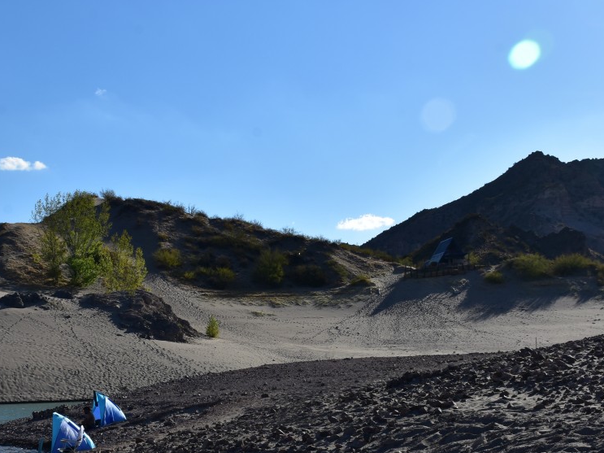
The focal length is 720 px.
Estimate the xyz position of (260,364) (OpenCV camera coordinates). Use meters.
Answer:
(-1.86, 6.17, 31.68)

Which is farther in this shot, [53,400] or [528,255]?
[528,255]

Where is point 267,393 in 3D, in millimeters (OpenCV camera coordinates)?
(-937, 4451, 18952)

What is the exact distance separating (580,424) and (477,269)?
4756 cm

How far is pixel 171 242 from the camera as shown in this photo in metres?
64.5

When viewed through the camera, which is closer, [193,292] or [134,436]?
[134,436]

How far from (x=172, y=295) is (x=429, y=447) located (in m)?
43.1

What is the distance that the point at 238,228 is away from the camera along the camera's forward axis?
7331 cm

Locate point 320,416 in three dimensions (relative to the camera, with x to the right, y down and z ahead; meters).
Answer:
(0.29, 3.03, 11.36)

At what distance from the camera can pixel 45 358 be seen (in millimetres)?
28090

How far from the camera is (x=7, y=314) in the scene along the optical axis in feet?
108

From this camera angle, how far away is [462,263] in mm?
55789

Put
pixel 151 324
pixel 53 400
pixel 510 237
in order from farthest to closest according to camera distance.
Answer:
pixel 510 237 > pixel 151 324 > pixel 53 400

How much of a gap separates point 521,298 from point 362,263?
18.7 meters

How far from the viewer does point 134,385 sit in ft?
86.9

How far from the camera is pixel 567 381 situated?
33.8ft

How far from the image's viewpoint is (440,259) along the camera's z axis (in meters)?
57.0

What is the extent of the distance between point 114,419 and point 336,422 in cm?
882

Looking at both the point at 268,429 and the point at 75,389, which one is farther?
the point at 75,389

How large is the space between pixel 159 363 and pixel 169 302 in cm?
1873

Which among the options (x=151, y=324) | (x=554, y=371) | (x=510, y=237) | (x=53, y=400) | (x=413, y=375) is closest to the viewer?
(x=554, y=371)

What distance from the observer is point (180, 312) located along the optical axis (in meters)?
45.2

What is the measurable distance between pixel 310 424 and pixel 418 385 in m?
2.66
